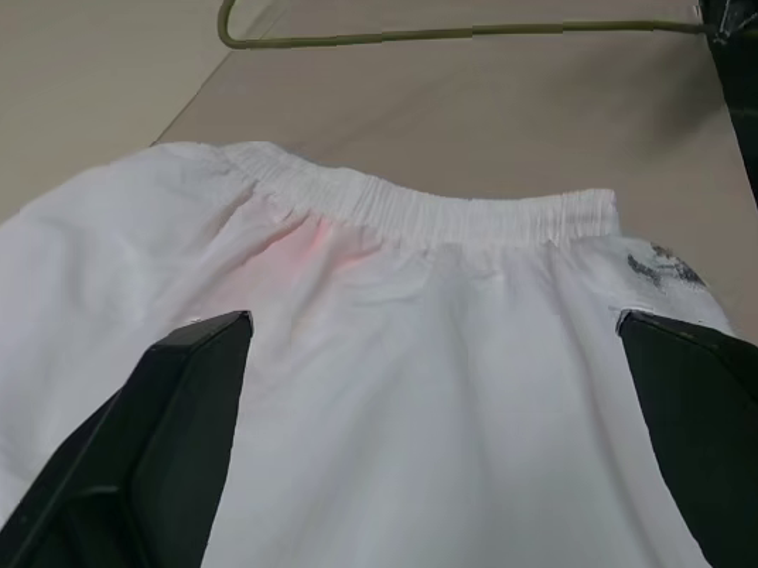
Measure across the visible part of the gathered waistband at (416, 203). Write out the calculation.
Real size ≈ 18.8 cm
Edge pixels: (258, 181), (618, 231)
Apparent size = √((618 - 258)² + (231 - 181)²) = 363 px
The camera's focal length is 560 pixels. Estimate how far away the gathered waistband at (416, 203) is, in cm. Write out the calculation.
Distance = focal length · real size / apparent size = 560 · 18.8 / 363 = 29.0 cm
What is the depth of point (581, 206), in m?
0.266
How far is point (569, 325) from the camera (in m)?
0.243
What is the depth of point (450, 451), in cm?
20.4
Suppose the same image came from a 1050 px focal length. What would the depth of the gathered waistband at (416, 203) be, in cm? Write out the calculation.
Distance = focal length · real size / apparent size = 1050 · 18.8 / 363 = 54.4 cm
